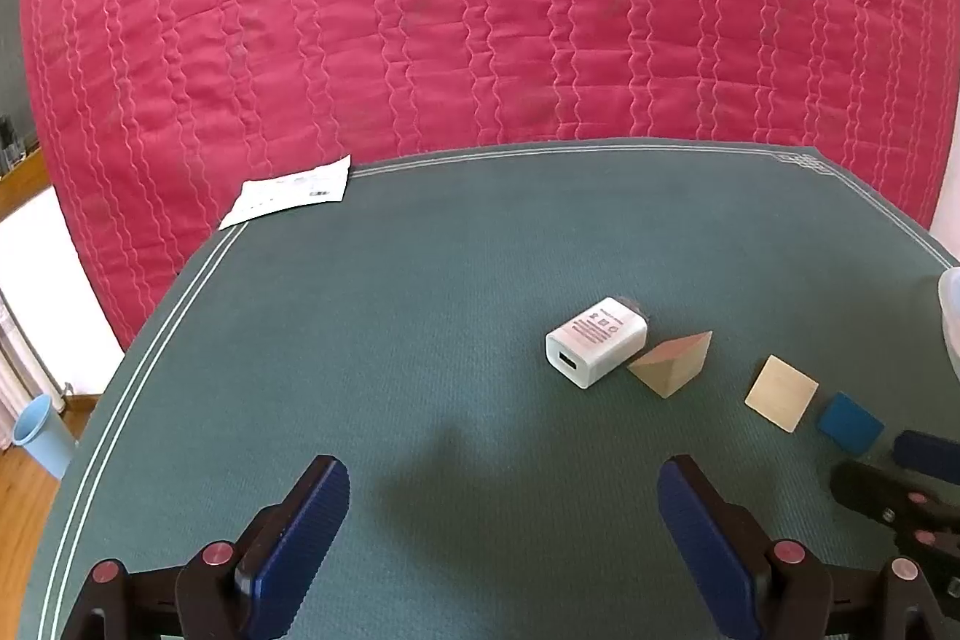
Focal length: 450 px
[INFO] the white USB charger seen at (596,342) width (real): 3.2 centimeters
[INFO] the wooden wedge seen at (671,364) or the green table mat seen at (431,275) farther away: the green table mat
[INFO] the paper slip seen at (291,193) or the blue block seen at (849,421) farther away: the paper slip
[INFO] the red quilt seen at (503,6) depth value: 41.7 centimeters
